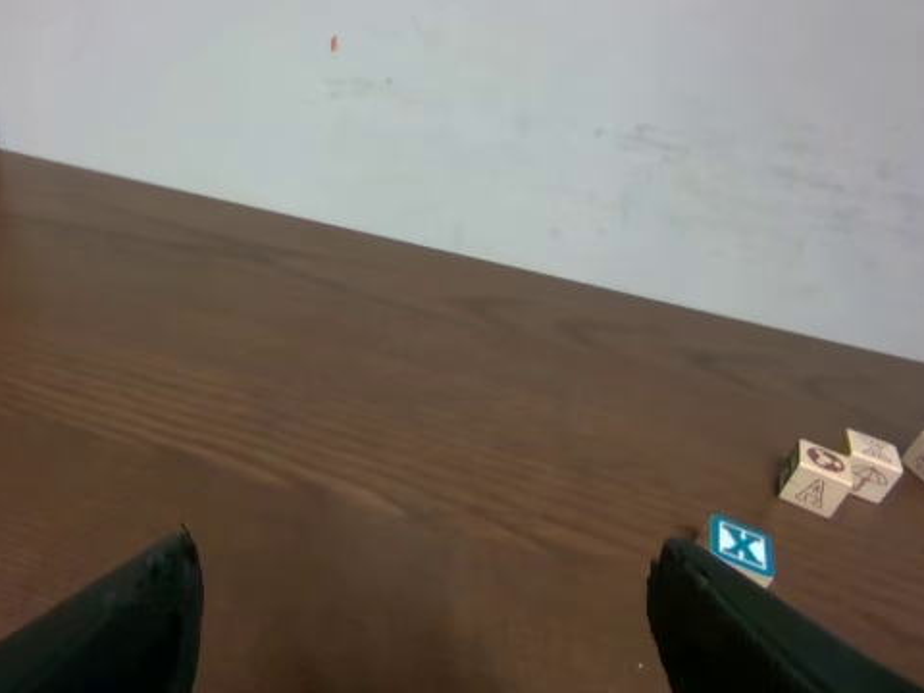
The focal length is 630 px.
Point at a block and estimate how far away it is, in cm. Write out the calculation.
Position in the image: (815, 478)
Endpoints: (804, 506), (829, 449)
Size in the image = sqrt((829 - 804)^2 + (506 - 449)^2) = 62 px
Physical size ≈ 3.8 cm
Distance from the camera = focal length * physical size / size in the image = 630 * 3.8 / 62 = 38.6 cm
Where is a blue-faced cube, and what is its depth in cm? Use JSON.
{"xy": [738, 541], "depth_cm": 30.3}
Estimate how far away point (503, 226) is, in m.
0.59
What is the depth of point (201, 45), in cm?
56.3
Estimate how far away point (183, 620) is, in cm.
9.2
